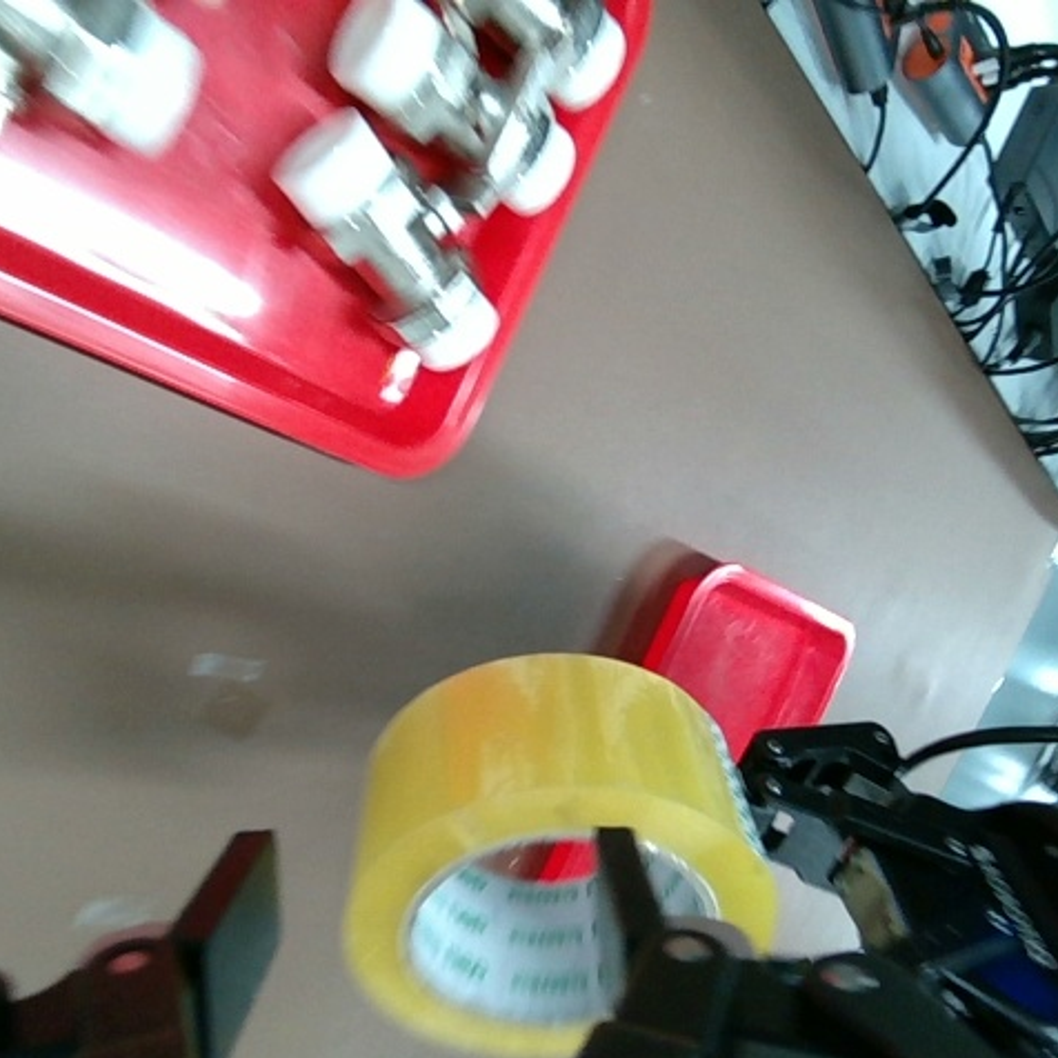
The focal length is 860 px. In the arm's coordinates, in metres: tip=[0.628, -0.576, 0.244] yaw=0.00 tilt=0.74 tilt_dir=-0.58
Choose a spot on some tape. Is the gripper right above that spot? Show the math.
Tape: at (525, 750)
Going straight down, the gripper lands at: (86, 486)
Offset right in the picture ~ 0.049 m
Offset up in the picture ~ -0.019 m
Picture right, in the arm's axes = (cos(yaw), sin(yaw)) = (cos(0.00), sin(0.00)) = (1.000, 0.000)
Picture up, in the arm's axes = (-sin(yaw), cos(yaw)) = (0.000, 1.000)
Move = offset right * picture right + offset up * picture up = 0.049 * (1.000, 0.000) + (-0.019) * (0.000, 1.000) = (0.049, -0.019) m
Goal = tip + move = (0.628, -0.576) + (0.049, -0.019) = (0.677, -0.595) m
Distance to move = sqrt(0.049**2 + (-0.019)**2) = 0.053 m
Lined up (within 0.02 m)? 0.053 >= 0.02, so no
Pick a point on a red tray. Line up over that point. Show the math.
Red tray: at (170, 265)
Going straight down, the gripper lands at: (86, 486)
Offset right in the picture ~ 0.046 m
Offset up in the picture ~ 0.079 m
Picture right, in the arm's axes = (cos(yaw), sin(yaw)) = (cos(0.00), sin(0.00)) = (1.000, 0.000)
Picture up, in the arm's axes = (-sin(yaw), cos(yaw)) = (0.000, 1.000)
Move = offset right * picture right + offset up * picture up = 0.046 * (1.000, 0.000) + 0.079 * (0.000, 1.000) = (0.046, 0.079) m
Goal = tip + move = (0.628, -0.576) + (0.046, 0.079) = (0.674, -0.497) m
Distance to move = sqrt(0.046**2 + 0.079**2) = 0.091 m
Lined up to begin with (within 0.02 m)? 0.091 >= 0.02, so no
